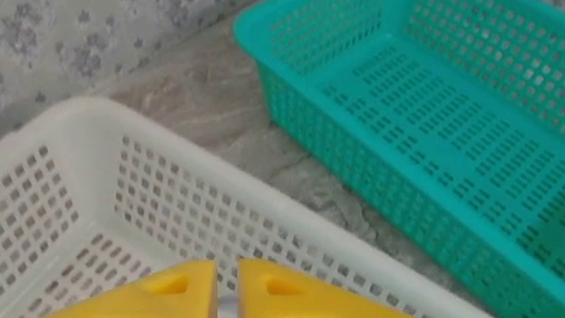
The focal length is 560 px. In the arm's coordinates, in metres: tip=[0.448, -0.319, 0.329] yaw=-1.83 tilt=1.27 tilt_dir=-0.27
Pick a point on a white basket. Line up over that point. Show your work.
White basket: at (91, 199)
Where the gripper would land: below the image
Offset right in the image ≈ -0.091 m
Offset up in the image ≈ 0.204 m
Image right, in the arm's axes = (cos(yaw), sin(yaw)) = (cos(-1.83), sin(-1.83)) = (-0.256, -0.967)
Image up, in the arm's axes = (-sin(yaw), cos(yaw)) = (0.967, -0.256)
Move = offset right × image right + offset up × image up = -0.091 × (-0.256, -0.967) + 0.204 × (0.967, -0.256) = (0.221, 0.036) m
Goal = tip + move = (0.448, -0.319) + (0.221, 0.036) = (0.669, -0.283) m
Distance to move = √(0.221² + 0.036²) = 0.224 m
Lined up to begin with (within 0.02 m)? 0.224 ≥ 0.02, so no
